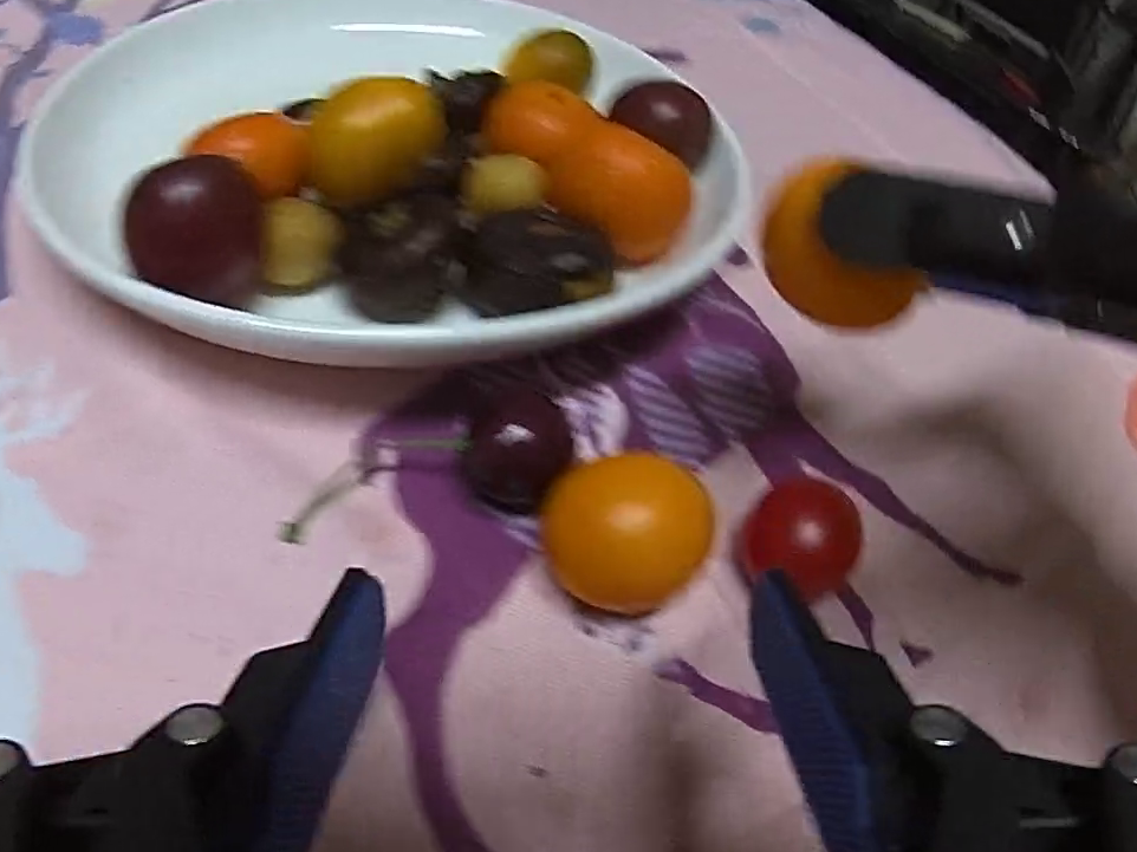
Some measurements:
[request] To bring the dark cherry @ (x=518, y=448) into the middle of the view after focusing on the red tomato @ (x=804, y=533), should I tell the operator to pan right or left?
a. right b. left
[reply] b. left
[request] Suppose a detector swapped the horizontal pixel positions of the dark cherry @ (x=518, y=448) and the red tomato @ (x=804, y=533), with x growing rightward. Would the x-value it gives the red tomato @ (x=804, y=533) be too large or too small?
a. too small b. too large
[reply] a. too small
[request] To move the white oval plate @ (x=128, y=99) farther from the middle of the picture, which way would it have to go, right or left?
a. right b. left
[reply] b. left
